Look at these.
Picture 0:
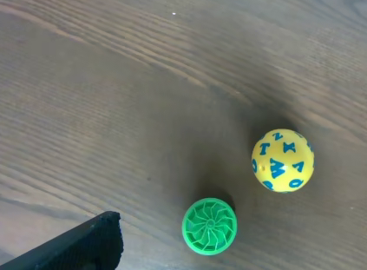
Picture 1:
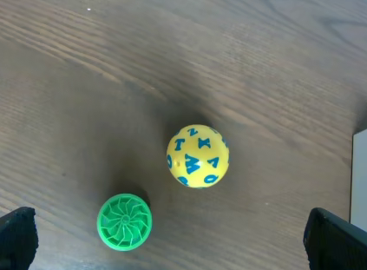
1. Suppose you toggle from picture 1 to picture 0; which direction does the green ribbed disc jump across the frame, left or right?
right
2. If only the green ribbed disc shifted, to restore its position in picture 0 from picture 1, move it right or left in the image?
right
